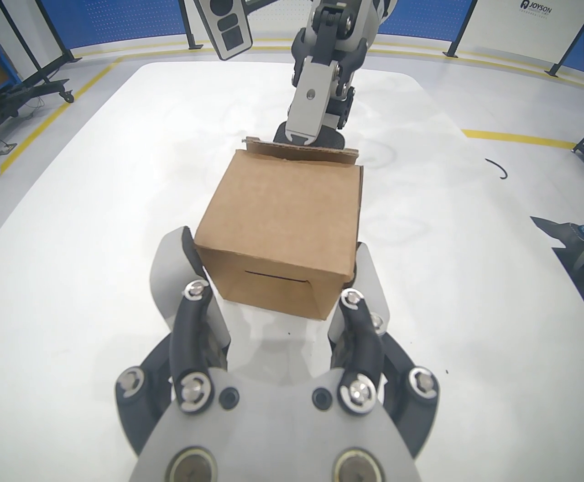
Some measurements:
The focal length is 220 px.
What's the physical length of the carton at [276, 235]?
About 11.1 cm, I think.

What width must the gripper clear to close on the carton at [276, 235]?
The carton at [276, 235]: about 7.8 cm.

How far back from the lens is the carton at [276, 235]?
Approximately 10.6 cm.

